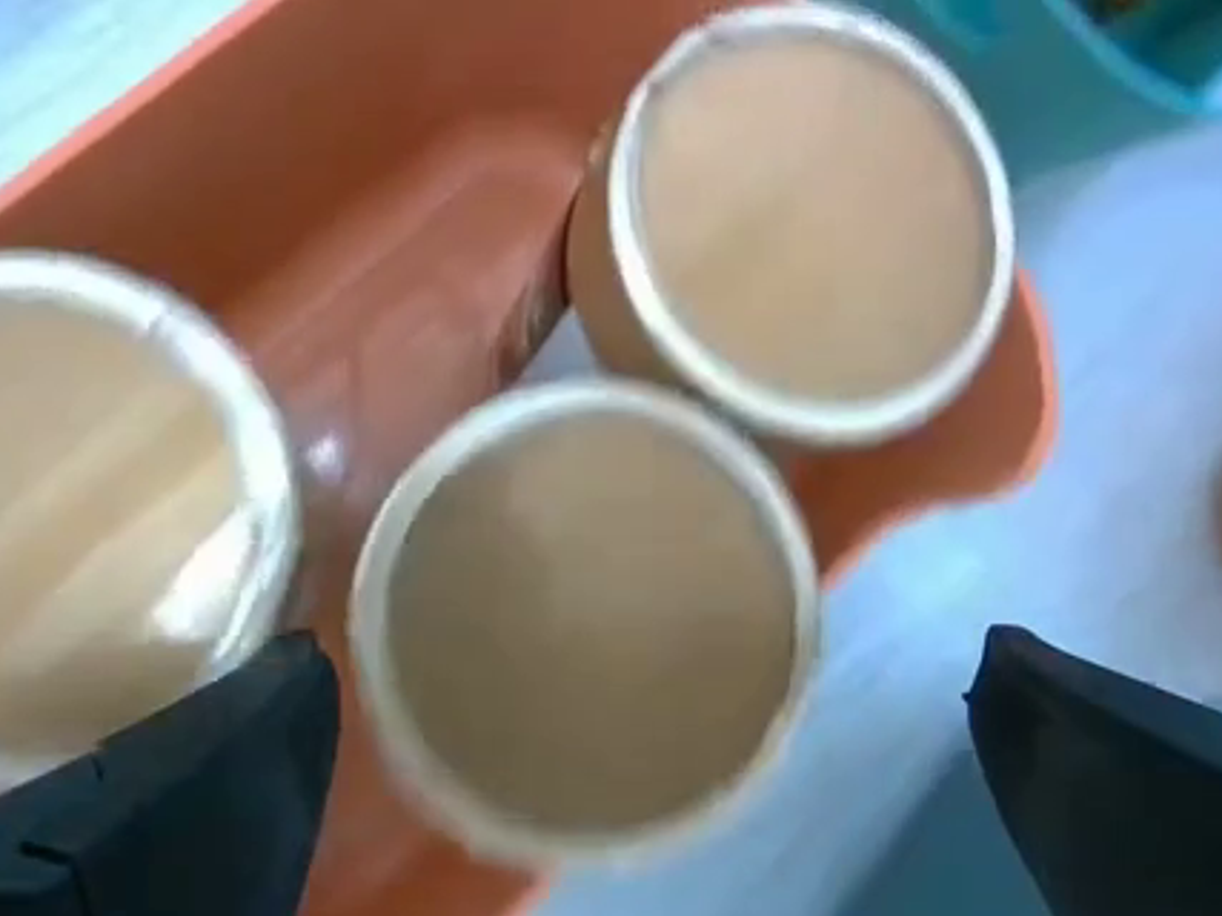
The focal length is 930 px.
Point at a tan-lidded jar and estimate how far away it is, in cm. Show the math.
Position in the image: (794, 227)
Opposite edges: (613, 130), (1000, 316)
Size in the image = √((1000 − 613)² + (316 − 130)²) = 429 px
True size ≈ 5.7 cm
Distance = focal length × true size / size in the image = 930 × 5.7 / 429 = 12.4 cm
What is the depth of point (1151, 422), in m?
0.26
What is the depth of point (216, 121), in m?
0.14
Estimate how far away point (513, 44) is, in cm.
18.8
